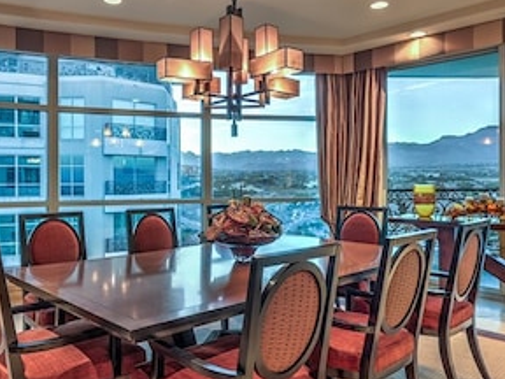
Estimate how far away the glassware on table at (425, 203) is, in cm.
438.3
